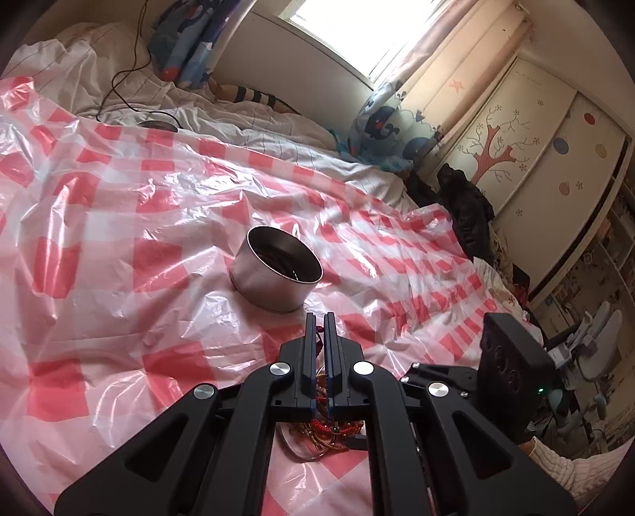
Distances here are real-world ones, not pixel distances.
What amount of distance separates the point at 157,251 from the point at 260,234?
0.127 metres

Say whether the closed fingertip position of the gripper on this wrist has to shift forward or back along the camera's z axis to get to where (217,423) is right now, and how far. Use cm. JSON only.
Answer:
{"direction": "back", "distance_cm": 7.1}

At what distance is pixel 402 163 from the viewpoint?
3.867ft

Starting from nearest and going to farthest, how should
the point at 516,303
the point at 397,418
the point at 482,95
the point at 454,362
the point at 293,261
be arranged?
the point at 397,418 < the point at 293,261 < the point at 454,362 < the point at 516,303 < the point at 482,95

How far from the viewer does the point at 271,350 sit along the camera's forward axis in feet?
0.695

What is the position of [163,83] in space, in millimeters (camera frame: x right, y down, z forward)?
(-423, -488, 448)

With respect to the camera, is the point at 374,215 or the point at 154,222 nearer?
the point at 154,222

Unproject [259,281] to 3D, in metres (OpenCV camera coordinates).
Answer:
(-0.056, 0.022, 0.242)

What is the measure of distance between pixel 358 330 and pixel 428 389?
9.44 inches

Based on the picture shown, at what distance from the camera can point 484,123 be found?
53.74 inches

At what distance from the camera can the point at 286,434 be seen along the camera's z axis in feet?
0.533

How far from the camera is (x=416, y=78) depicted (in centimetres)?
95.9

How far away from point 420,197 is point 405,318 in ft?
2.945

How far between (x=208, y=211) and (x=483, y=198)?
1427 mm

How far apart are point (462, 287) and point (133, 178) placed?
2.867 ft

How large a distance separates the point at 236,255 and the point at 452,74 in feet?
5.204

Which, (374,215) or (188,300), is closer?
(188,300)

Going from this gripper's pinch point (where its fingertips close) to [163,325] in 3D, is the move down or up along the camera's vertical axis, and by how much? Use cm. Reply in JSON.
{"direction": "down", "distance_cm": 1.9}

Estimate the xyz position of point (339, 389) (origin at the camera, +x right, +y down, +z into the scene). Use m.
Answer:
(0.008, 0.043, 0.073)

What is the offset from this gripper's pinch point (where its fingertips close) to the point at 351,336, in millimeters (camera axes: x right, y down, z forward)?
(43, 58, 151)

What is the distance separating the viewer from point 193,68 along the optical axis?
1.652ft

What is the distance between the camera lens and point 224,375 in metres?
0.167

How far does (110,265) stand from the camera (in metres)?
0.152

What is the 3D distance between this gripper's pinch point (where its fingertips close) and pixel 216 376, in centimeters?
10.0

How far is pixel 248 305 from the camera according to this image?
244mm

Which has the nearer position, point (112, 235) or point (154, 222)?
point (112, 235)

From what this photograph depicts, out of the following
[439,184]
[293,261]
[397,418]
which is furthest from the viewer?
[439,184]
